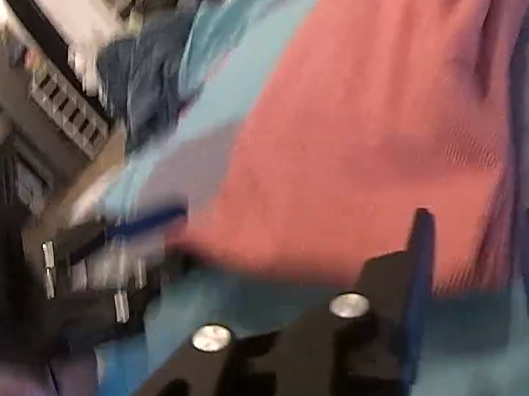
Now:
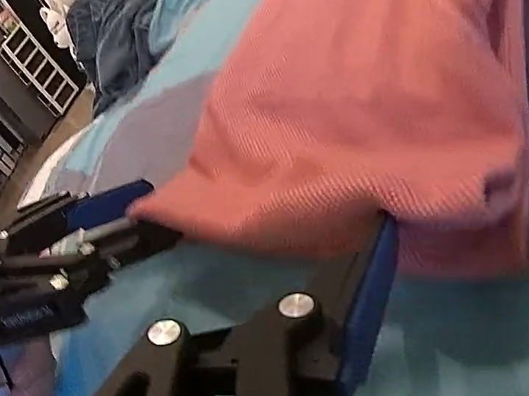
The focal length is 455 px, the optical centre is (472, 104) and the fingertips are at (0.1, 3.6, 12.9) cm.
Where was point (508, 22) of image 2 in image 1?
[495, 70]
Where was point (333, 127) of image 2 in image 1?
[345, 168]
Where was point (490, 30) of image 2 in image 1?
[479, 78]
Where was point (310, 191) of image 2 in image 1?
[326, 225]
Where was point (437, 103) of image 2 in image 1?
[432, 145]
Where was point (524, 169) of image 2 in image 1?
[505, 200]
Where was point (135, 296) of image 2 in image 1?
[174, 316]
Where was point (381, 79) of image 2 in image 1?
[386, 123]
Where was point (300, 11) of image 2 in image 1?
[318, 60]
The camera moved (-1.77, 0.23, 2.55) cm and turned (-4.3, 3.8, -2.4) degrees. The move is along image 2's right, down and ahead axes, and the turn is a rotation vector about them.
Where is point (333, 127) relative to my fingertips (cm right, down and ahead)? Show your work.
Same point in image 1: (345, 168)
Lens distortion: small
Corrected for the turn = (345, 168) rotated by (4.3, -3.8, 2.4) degrees = (311, 128)
Shift in x = 311 − 333 = -22 px
Pixels from centre = 311 − 472 = -161 px
Depth = (focal length × move right − pixels from centre × move ahead) / shift = (455 × (-1.77) − (-161) × 2.55) / (-22) = (-805.35 − (-410.55)) / (-22) = -394.8 / (-22) = 17.9 cm
Right of the camera ≈ -5.7 cm
Down from the camera ≈ 0.9 cm
Offset = (right, down, depth) − fingertips = (-5.7, 0.9, 17.9) − (0.1, 3.6, 12.9) = (-5.8, -2.7, 5.0) cm
Between the fingers? no
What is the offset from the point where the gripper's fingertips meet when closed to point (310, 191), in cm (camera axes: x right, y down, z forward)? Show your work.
Same point in image 1: (326, 225)
Lens distortion: too large to triangulate
Depth ≈ 12.9 cm
Right of the camera ≈ -4.9 cm
Down from the camera ≈ 2.6 cm
Offset = (right, down, depth) − fingertips = (-4.9, 2.6, 12.9) − (0.1, 3.6, 12.9) = (-5.0, -1.0, 0.0) cm
Between the fingers? maybe
